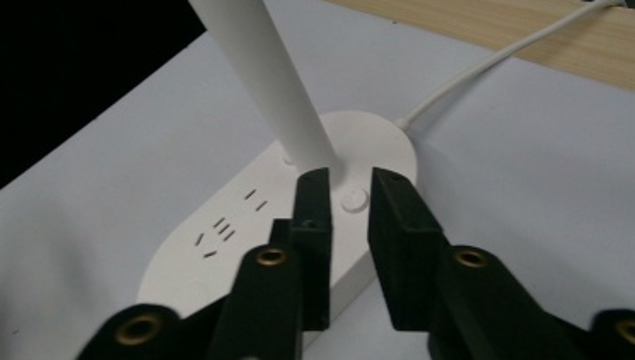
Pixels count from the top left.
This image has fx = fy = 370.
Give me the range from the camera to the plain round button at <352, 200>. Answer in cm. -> 19.0cm.
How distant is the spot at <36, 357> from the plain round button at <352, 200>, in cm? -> 23.6cm.
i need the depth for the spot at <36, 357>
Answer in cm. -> 24.3cm.
